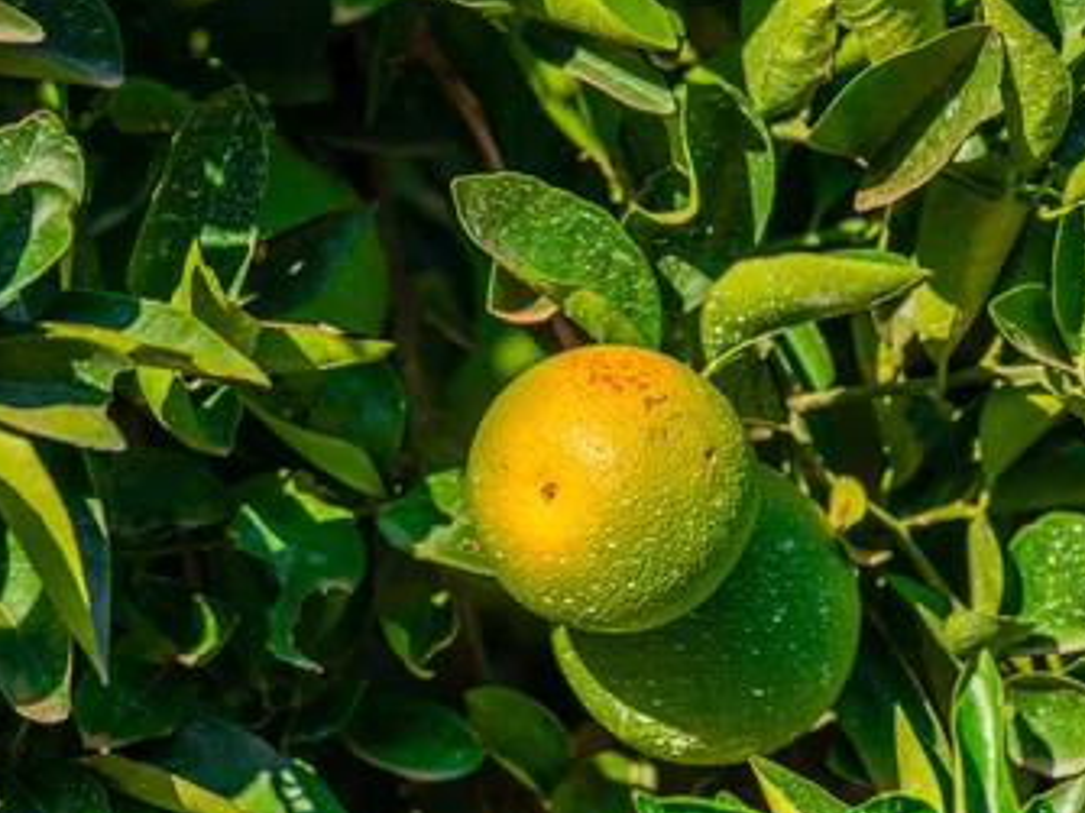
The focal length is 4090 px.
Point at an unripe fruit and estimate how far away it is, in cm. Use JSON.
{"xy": [733, 649], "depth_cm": 100.7}
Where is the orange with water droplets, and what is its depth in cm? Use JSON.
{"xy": [610, 490], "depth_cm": 94.7}
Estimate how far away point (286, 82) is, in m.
1.151
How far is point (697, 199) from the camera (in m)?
1.028
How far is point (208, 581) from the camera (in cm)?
109.1
